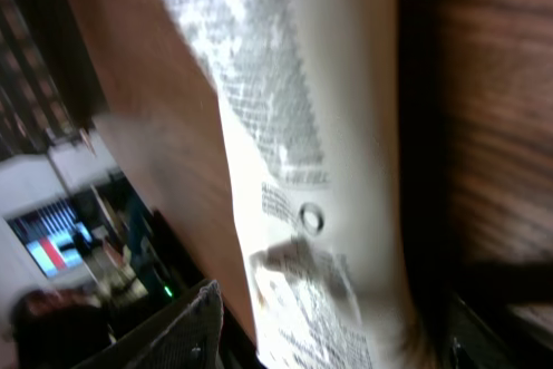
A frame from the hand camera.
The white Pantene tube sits 6.7 centimeters from the gripper's fingertips.
